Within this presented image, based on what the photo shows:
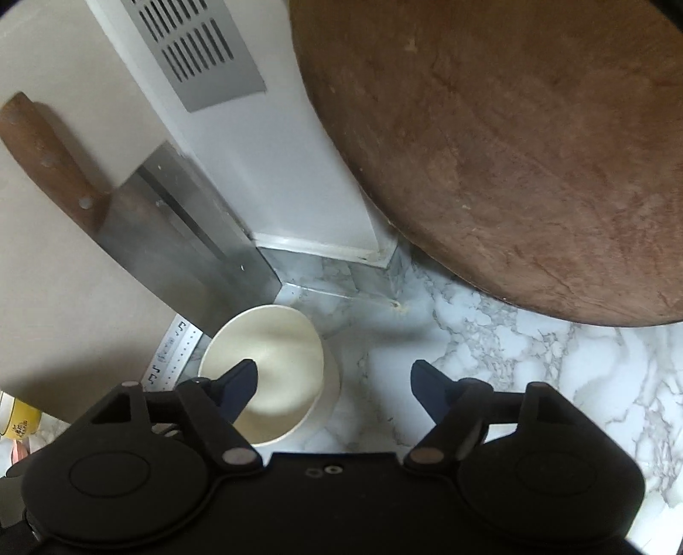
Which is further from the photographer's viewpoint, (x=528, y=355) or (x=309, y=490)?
(x=528, y=355)

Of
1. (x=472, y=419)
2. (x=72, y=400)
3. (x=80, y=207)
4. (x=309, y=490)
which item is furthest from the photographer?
(x=72, y=400)

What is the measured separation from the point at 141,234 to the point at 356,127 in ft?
0.551

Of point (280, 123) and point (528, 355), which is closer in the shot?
point (280, 123)

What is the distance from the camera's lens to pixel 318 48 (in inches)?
4.04

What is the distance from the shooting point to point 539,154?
11.3 cm

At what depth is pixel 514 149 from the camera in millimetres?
117

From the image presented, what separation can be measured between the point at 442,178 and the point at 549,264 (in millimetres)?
97

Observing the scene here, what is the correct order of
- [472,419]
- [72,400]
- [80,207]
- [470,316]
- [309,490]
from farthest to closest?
[470,316] > [72,400] > [80,207] > [472,419] > [309,490]

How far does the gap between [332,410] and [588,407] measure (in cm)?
21.5

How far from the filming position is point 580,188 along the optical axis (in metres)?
0.116

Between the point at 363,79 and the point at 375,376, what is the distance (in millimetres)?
217

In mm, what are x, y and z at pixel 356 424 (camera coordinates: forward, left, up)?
(240, -17, -107)

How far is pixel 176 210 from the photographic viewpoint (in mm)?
220

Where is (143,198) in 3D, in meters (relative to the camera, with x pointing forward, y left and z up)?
(0.192, 0.138, 0.067)

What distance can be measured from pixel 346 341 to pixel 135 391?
0.218 meters

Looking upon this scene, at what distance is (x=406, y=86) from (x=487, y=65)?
3.6 cm

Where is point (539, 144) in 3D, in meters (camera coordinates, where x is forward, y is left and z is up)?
(0.108, -0.090, 0.065)

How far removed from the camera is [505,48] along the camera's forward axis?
3.08 inches

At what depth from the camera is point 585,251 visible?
5.88 inches

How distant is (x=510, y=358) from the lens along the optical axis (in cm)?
22.7

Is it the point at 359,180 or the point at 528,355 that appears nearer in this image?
the point at 359,180

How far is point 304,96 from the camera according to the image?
0.497 ft
